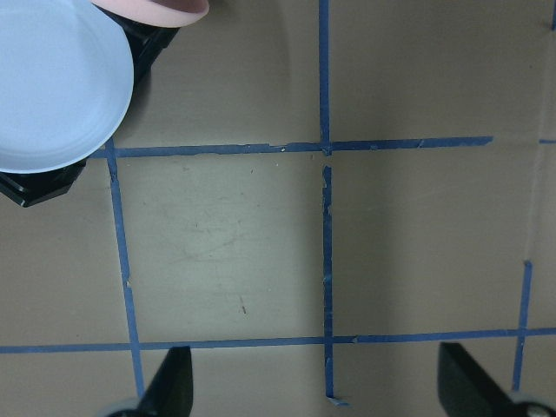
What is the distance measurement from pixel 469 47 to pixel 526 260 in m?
0.256

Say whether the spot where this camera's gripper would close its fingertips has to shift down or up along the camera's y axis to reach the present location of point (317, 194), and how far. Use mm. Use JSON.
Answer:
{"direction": "up", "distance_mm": 76}

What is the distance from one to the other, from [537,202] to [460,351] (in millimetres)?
406

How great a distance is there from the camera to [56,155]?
15.89 inches

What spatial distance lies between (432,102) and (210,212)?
0.899 ft

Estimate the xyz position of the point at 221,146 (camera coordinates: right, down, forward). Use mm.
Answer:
(-66, -71, 447)

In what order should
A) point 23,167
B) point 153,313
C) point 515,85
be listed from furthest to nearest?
point 153,313 → point 515,85 → point 23,167

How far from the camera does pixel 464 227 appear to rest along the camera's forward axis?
1.540 ft

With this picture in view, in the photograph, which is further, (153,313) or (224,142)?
(153,313)

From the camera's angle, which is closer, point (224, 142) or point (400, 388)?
point (224, 142)

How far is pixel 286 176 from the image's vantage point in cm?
45.5

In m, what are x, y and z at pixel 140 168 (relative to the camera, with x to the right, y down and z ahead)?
(-0.157, -0.046, 0.453)

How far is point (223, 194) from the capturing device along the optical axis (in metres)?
0.459

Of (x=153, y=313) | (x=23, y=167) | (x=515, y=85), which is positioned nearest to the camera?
(x=23, y=167)

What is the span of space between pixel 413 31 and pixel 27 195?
427 millimetres

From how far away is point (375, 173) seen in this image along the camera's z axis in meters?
0.455

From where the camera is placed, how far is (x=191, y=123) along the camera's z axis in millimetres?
442

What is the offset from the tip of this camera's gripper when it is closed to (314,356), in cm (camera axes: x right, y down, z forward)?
(3.1, 12.7, 34.6)

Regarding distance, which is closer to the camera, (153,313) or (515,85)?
(515,85)

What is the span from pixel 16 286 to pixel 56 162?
7.47 inches

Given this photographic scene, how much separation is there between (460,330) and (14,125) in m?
0.558

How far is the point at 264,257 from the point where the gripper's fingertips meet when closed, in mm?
318

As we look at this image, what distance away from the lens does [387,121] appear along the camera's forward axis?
442 millimetres

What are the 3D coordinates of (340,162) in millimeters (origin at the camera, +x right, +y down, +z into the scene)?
(67, -53, 452)

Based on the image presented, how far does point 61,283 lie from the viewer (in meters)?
0.481

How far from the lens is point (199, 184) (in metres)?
0.457

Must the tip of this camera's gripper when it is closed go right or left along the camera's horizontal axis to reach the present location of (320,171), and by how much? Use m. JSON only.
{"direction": "right", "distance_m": 0.032}
